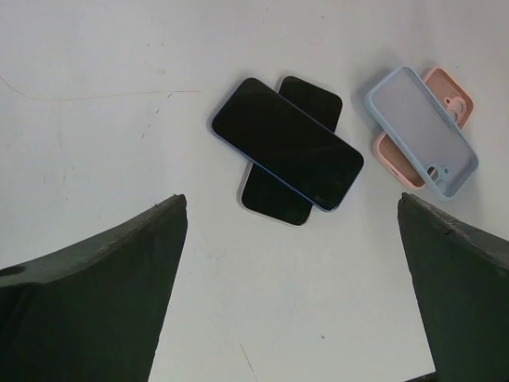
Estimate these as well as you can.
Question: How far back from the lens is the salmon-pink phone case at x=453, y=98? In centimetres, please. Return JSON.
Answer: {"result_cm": 45.5}

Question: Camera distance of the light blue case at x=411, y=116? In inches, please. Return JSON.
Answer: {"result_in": 16.6}

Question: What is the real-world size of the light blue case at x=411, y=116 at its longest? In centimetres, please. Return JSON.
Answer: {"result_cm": 15.5}

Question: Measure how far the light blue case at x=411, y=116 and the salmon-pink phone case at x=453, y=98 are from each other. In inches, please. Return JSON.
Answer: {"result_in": 3.1}

